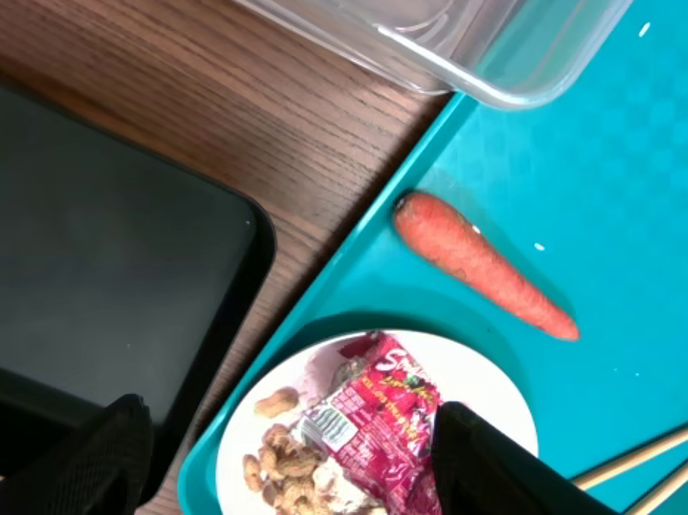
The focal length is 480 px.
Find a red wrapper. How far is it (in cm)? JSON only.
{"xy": [372, 419], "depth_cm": 26.5}
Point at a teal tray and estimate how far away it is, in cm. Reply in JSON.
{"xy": [606, 182], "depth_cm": 25.5}
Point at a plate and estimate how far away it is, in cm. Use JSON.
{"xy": [471, 382], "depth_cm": 26.8}
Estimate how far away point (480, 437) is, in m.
0.076
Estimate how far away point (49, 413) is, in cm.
27.8
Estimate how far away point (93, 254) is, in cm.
25.4
